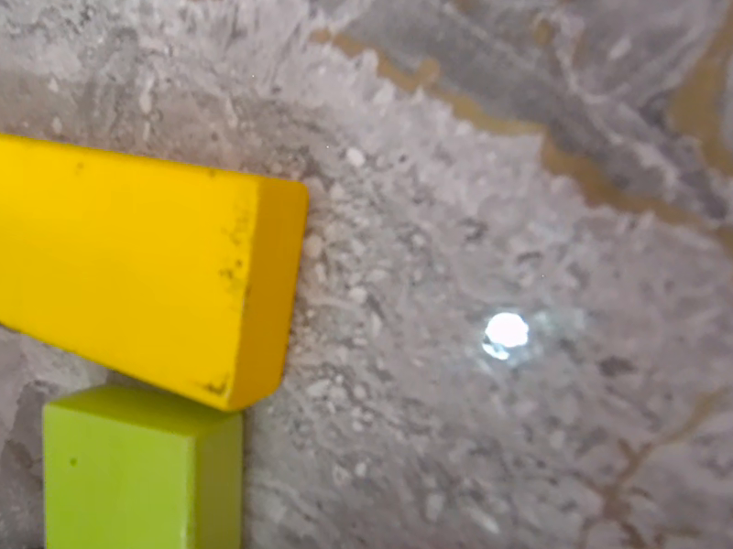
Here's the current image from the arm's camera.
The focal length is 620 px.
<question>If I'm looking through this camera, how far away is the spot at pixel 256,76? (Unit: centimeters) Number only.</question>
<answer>9.2</answer>
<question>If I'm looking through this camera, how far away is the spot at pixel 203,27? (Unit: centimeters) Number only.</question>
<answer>9.5</answer>
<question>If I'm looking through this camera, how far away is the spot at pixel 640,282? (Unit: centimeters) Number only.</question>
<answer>7.8</answer>
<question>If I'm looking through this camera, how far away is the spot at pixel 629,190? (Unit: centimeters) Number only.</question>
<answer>7.8</answer>
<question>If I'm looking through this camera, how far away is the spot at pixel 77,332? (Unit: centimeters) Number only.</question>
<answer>8.8</answer>
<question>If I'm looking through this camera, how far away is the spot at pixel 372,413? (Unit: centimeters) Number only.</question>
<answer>9.0</answer>
